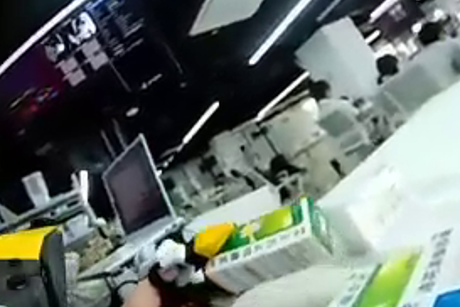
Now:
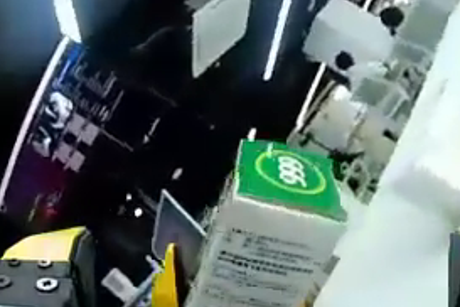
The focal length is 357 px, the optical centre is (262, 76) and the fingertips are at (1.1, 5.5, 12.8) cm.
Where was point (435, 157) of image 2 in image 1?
[358, 209]
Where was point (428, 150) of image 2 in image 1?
[356, 203]
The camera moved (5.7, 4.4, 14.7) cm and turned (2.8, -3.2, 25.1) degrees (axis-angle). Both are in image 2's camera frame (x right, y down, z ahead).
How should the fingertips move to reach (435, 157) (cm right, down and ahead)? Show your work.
In image 1: (358, 209)
Lens distortion: too large to triangulate
Estimated depth ~ 24.1 cm
Right of the camera ~ 13.0 cm
Down from the camera ~ 6.1 cm
Offset = (right, down, depth) - fingertips = (13.0, 6.1, 24.1) - (1.1, 5.5, 12.8) = (11.9, 0.6, 11.3) cm
If I closed now, would that point be between the fingertips? no
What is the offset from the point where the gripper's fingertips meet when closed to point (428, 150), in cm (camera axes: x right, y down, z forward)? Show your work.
In image 1: (356, 203)
Lens distortion: too large to triangulate
Estimated depth ~ 24.6 cm
Right of the camera ~ 12.6 cm
Down from the camera ~ 5.6 cm
Offset = (right, down, depth) - fingertips = (12.6, 5.6, 24.6) - (1.1, 5.5, 12.8) = (11.5, 0.1, 11.8) cm
If I closed now, would that point be between the fingertips? no
